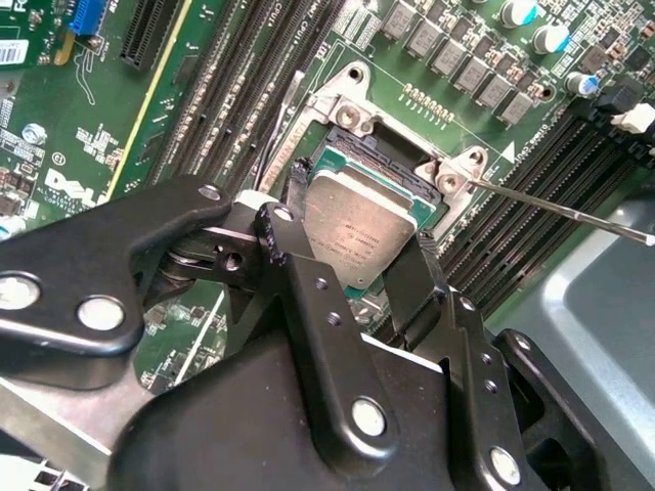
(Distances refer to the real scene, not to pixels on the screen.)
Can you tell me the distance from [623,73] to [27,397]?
0.622 feet

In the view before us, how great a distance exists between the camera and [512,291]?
7.18 inches

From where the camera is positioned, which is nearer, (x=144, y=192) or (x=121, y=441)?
(x=121, y=441)

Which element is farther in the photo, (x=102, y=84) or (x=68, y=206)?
(x=68, y=206)

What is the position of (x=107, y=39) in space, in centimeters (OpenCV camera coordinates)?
(-7.6, -7.1, 13.9)

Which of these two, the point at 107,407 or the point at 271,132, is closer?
the point at 107,407

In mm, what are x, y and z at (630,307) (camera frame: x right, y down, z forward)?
(111, 23, 146)

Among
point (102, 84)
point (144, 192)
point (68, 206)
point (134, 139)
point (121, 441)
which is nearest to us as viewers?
point (121, 441)

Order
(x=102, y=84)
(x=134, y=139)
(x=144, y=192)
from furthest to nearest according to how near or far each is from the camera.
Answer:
(x=102, y=84)
(x=134, y=139)
(x=144, y=192)

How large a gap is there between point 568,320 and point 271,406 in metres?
0.147

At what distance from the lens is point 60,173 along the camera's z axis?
0.529ft

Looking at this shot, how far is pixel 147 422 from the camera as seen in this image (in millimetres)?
56

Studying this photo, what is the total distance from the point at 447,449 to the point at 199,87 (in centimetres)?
13.5

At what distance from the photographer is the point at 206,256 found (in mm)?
104

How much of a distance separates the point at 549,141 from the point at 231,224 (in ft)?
0.403

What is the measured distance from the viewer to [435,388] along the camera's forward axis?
3.40 inches

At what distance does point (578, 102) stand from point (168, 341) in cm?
20.3

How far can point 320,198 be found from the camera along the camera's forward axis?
14.2 cm

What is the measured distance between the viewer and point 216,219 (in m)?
0.102

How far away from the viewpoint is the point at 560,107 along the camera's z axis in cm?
14.7

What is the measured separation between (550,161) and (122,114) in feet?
0.537

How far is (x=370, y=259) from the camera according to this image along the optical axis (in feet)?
0.504

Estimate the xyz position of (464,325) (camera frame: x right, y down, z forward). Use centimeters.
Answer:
(3.7, 2.2, 10.8)
